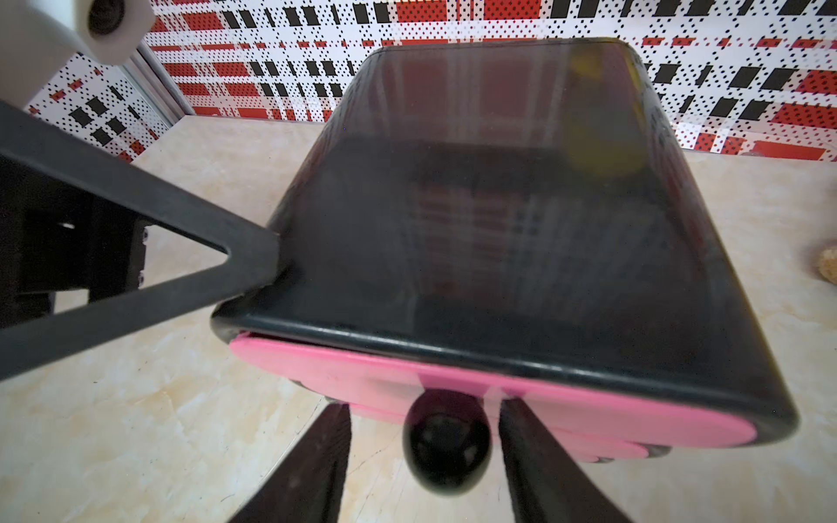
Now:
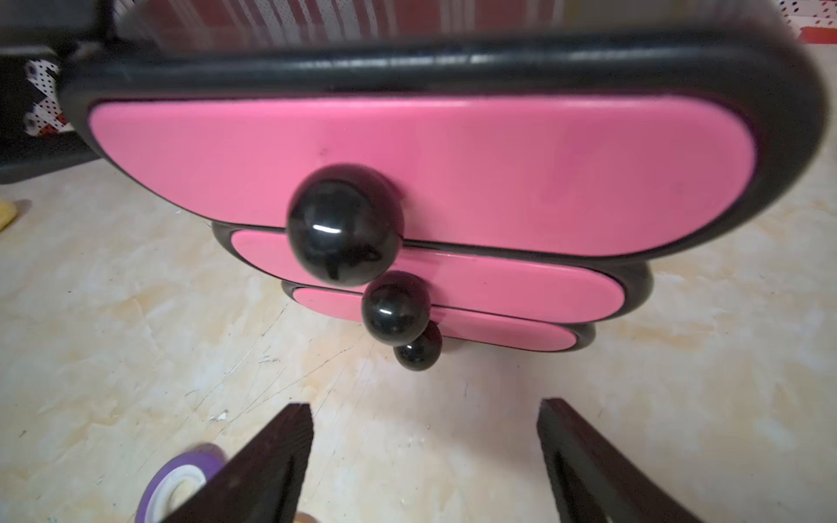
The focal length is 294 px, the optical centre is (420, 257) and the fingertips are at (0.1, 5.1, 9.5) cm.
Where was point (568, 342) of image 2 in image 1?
[596, 460]
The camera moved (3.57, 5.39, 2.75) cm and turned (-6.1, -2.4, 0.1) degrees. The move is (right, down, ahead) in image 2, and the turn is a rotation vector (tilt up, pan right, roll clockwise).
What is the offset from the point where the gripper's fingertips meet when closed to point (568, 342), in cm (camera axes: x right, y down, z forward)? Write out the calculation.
Same point in image 1: (596, 460)
Lens distortion: small, but non-square pixels can throw off triangulation
Depth ~ 16.2 cm
Right of the camera ~ 8.2 cm
Down from the camera ~ 4.4 cm
From the fingertips = (right, down, depth) - fingertips = (8.2, 4.4, 16.2) - (0.1, 5.1, 9.5) = (8.1, -0.7, 6.7) cm
Between the fingers? no
